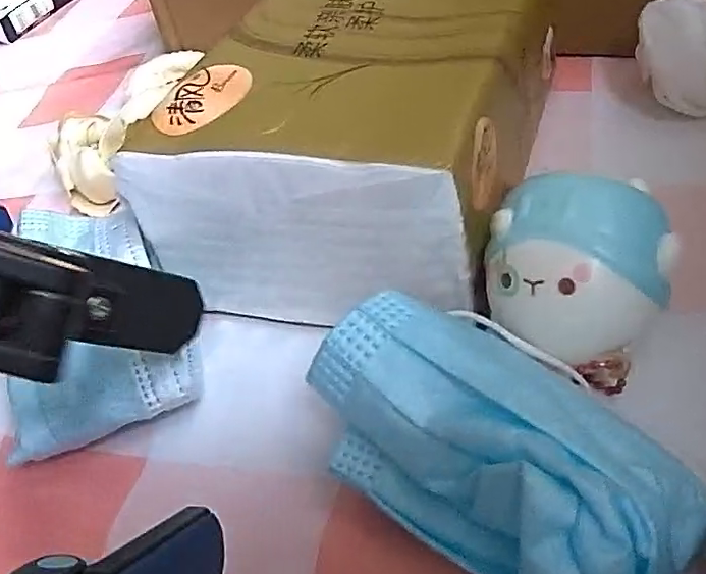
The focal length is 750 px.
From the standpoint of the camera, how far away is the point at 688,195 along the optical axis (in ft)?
0.74

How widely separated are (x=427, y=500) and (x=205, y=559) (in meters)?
0.05

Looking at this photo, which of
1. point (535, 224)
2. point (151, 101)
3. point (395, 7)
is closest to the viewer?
point (535, 224)

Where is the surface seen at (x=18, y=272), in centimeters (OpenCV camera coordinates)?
(-6.5, -0.4, 13.7)

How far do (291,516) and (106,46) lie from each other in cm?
33.1

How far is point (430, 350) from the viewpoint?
145 millimetres

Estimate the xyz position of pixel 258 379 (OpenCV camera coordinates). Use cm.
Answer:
(-2.7, 2.5, 20.9)

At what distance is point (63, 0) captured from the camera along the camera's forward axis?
48.2 cm

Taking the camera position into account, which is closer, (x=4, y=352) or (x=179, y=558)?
(x=179, y=558)

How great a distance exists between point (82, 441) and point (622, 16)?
0.25 m

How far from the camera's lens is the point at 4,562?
182 mm

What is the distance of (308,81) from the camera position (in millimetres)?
197

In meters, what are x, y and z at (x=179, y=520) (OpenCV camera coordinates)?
(-0.029, 0.038, 0.120)

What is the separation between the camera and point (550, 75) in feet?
0.88

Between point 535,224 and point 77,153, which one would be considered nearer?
point 535,224

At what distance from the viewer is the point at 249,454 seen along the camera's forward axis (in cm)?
19.2

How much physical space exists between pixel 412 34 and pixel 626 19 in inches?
4.70

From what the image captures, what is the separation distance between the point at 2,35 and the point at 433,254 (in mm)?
416

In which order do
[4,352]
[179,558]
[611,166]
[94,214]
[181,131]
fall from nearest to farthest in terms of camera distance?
[179,558] < [4,352] < [181,131] < [611,166] < [94,214]

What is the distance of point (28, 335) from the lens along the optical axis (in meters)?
0.14

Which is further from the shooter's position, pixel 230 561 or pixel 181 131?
pixel 181 131

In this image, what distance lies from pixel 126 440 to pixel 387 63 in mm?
124

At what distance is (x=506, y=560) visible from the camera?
0.14 meters
